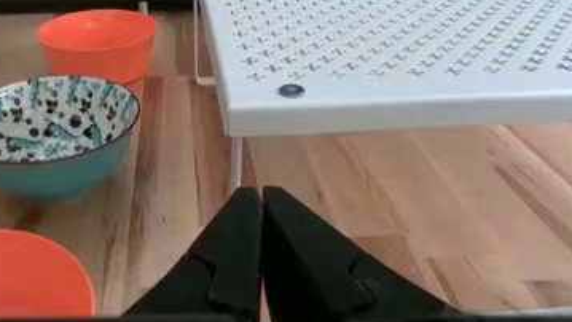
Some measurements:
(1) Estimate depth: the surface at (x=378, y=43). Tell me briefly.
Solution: Depth: 236 mm.
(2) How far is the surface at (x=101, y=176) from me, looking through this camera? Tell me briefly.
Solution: Around 322 mm.
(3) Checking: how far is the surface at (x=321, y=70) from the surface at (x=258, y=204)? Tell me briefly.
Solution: Just about 118 mm.
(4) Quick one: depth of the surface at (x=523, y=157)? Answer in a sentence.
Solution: I'd say 429 mm.
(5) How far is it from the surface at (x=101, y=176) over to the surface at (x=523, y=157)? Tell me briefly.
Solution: approx 319 mm
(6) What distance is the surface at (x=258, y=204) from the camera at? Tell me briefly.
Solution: Maybe 95 mm.
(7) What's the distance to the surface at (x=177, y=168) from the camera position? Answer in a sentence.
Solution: The surface at (x=177, y=168) sits about 376 mm away.
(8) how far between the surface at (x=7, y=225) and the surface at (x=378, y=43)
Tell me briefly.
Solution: About 246 mm apart.
